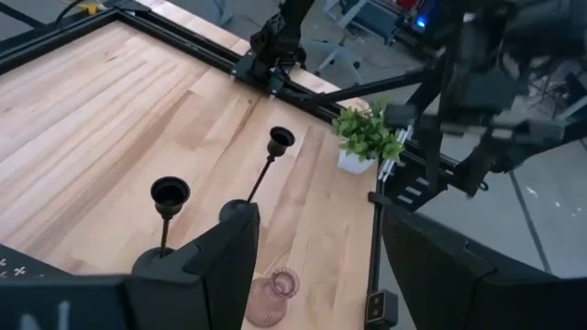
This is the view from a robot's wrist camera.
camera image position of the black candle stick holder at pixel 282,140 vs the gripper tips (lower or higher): higher
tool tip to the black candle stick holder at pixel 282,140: 25.6cm
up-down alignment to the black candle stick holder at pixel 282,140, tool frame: 3.6cm down
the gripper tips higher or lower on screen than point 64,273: higher
